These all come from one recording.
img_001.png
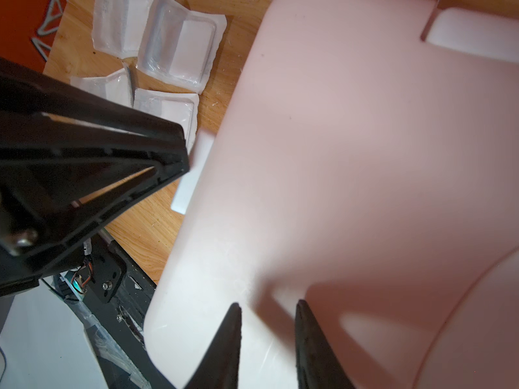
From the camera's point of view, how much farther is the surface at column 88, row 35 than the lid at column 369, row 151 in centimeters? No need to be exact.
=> 29 cm.
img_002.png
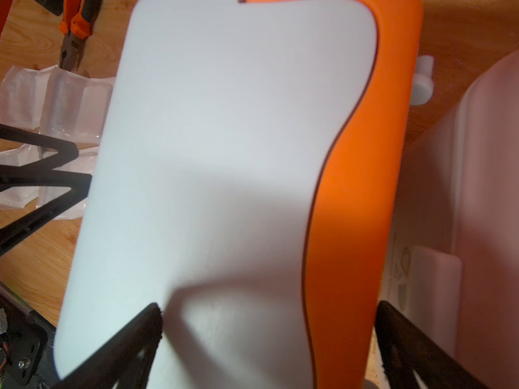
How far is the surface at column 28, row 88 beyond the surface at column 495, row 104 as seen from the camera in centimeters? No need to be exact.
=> 31 cm.
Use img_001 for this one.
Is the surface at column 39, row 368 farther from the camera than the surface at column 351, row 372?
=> Yes.
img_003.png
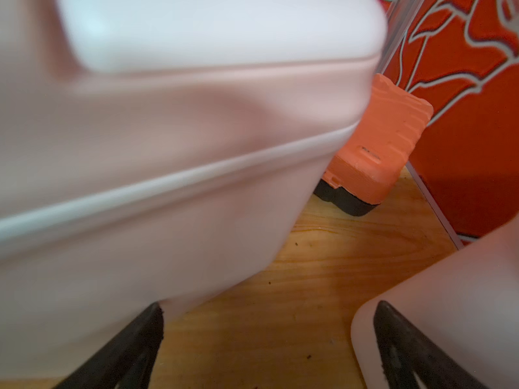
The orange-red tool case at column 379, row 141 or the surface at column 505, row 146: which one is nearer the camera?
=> The orange-red tool case at column 379, row 141.
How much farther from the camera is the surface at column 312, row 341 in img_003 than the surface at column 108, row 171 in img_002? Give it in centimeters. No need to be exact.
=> 4 cm.
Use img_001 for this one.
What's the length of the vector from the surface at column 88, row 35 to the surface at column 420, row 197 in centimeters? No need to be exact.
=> 53 cm.
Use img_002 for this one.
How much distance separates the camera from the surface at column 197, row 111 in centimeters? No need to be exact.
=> 9 cm.
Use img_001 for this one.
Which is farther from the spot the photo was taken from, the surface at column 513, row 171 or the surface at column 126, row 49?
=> The surface at column 126, row 49.
